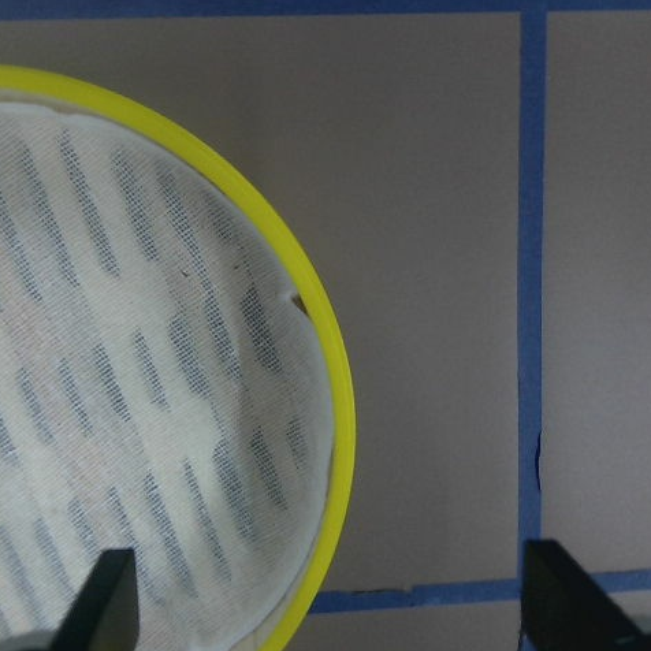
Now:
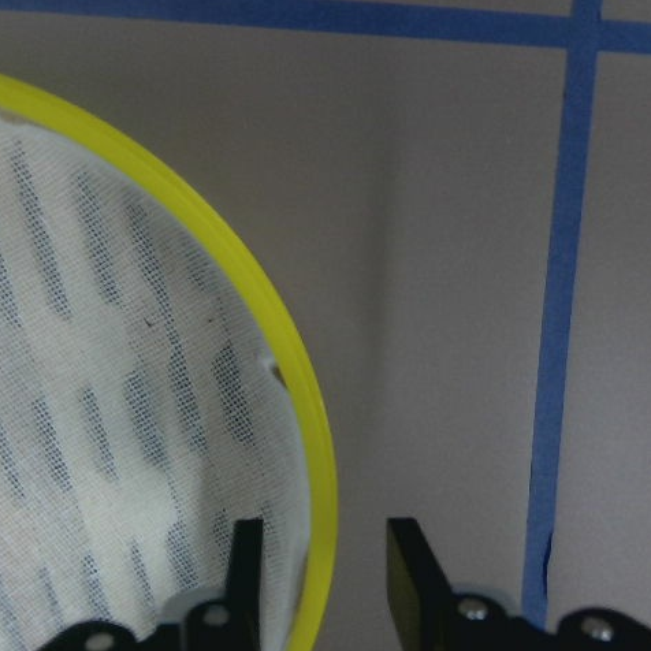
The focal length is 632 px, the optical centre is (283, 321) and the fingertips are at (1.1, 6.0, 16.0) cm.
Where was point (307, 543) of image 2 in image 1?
[332, 444]
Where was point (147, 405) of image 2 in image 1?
[188, 343]
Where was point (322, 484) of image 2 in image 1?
[341, 393]
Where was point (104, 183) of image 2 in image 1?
[140, 159]
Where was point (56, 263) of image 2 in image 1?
[104, 229]
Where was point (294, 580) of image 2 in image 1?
[323, 477]
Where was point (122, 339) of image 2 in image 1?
[164, 289]
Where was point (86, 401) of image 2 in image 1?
[138, 343]
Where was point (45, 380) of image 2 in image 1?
[103, 328]
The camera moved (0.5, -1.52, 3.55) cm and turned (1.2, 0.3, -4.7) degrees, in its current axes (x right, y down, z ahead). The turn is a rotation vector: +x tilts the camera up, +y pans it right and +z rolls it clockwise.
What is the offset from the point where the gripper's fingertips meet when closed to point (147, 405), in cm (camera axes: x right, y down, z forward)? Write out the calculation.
Match in image 1: (188, 343)
Lens distortion: small
With the camera's turn undone = (188, 343) rotated by (-1.2, -0.3, 4.7) degrees = (183, 348)
Shift in y = 348 - 405 = -57 px
Pixels from centre = 348 - 321 = 27 px
Depth = (focal length * move down - pixels from centre * move ahead) / shift = (632 * (-1.52) - 27 * 3.55) / (-57) = (-960.64 - 95.85) / (-57) = -1056.49 / (-57) = 18.5 cm
Right of the camera = (x - centre x) * depth / focal length = (147 - 283) * 18.5 / 632 = -4.0 cm
Down from the camera = (y - centre y) * depth / focal length = (405 - 321) * 18.5 / 632 = 2.5 cm
From the fingertips = (right, down, depth) - fingertips = (-4.0, 2.5, 18.5) - (1.1, 6.0, 16.0) = (-5.1, -3.5, 2.5) cm
Would closing now pinch that exact spot? no
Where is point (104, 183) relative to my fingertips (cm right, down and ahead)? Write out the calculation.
Match in image 1: (140, 159)
Lens distortion: small
With the camera's turn undone = (140, 159) rotated by (-1.2, -0.3, 4.7) degrees = (150, 162)
Shift in x = 150 - 104 = 46 px
Pixels from centre = 150 - 283 = -133 px
Depth = (focal length * move right - pixels from centre * move ahead) / shift = (632 * 0.5 - (-133) * 3.55) / 46 = (316 - (-472.15)) / 46 = 788.15 / 46 = 17.1 cm
Right of the camera = (x - centre x) * depth / focal length = (104 - 283) * 17.1 / 632 = -4.8 cm
Down from the camera = (y - centre y) * depth / focal length = (183 - 321) * 17.1 / 632 = -3.7 cm
From the fingertips = (right, down, depth) - fingertips = (-4.8, -3.7, 17.1) - (1.1, 6.0, 16.0) = (-5.9, -9.7, 1.1) cm
Would closing now pinch that exact spot? no
